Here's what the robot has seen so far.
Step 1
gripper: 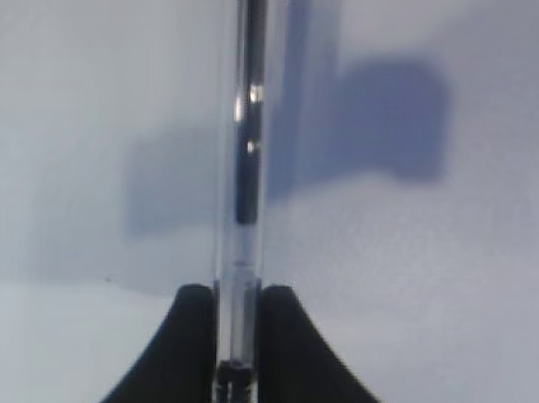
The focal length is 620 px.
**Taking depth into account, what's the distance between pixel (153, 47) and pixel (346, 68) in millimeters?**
Roughly 38 mm.

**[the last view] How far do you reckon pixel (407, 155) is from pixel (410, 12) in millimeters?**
Looks like 28 mm.

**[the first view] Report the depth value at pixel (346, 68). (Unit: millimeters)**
Maybe 122 mm.

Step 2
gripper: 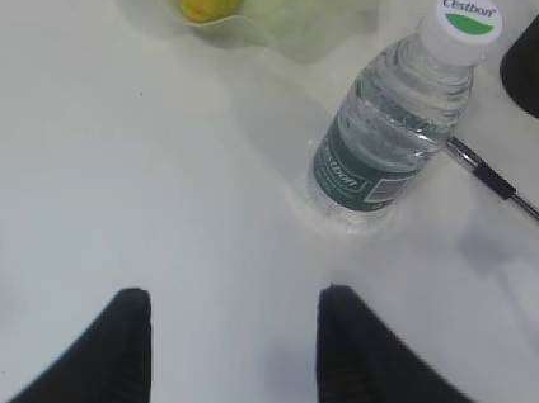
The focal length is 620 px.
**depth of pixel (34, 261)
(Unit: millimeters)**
Maybe 369 mm.

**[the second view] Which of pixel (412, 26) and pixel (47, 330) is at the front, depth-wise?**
Going with pixel (47, 330).

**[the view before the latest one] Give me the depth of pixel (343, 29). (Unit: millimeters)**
The depth is 120 mm.

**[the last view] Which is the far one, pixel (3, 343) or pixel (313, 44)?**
The more distant is pixel (313, 44).

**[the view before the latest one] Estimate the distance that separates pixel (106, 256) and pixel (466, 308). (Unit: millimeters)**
It's about 79 mm.

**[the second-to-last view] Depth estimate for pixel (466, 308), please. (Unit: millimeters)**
Maybe 141 mm.

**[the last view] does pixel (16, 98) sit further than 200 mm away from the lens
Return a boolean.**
True

